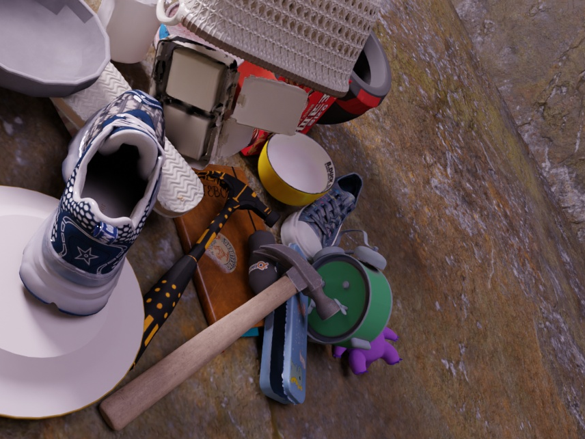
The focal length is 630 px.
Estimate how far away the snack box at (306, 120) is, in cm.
94.5
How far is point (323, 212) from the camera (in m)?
0.929
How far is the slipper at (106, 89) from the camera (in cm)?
72.2
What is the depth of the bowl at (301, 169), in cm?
93.8
